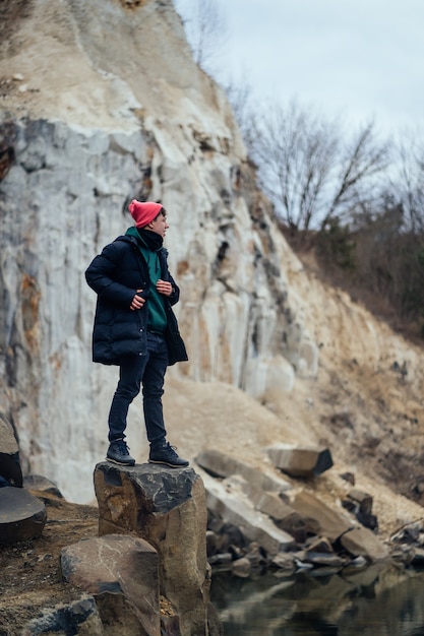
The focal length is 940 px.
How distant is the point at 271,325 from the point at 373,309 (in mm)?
7407

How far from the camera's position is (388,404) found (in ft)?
75.4

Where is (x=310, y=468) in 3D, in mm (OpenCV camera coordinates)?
(1816, 2780, 17234)

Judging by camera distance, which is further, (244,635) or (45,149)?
(45,149)

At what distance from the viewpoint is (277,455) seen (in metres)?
17.5

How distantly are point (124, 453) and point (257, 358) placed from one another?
1375 centimetres

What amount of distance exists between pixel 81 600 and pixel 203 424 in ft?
38.6

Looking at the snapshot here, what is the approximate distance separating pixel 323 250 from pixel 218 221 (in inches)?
426

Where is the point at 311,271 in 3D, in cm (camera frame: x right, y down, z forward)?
(279, -129, 2619)

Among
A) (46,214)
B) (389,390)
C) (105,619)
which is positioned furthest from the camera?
(389,390)

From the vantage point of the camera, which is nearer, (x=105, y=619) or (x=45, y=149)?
(x=105, y=619)

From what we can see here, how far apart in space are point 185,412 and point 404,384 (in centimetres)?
883

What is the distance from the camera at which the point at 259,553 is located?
15.2m

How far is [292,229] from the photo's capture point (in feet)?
99.9

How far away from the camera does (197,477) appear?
720 centimetres

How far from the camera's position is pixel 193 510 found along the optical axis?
276 inches

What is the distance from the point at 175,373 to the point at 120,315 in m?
11.4

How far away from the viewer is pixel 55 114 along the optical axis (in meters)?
17.0

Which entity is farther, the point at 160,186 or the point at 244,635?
the point at 160,186

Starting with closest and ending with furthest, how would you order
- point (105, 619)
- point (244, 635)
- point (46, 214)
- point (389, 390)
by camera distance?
point (105, 619), point (244, 635), point (46, 214), point (389, 390)

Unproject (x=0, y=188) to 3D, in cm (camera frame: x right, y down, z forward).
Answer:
(-364, -223, 1612)

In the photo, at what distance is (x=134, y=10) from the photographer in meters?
20.6

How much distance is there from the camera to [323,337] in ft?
78.6
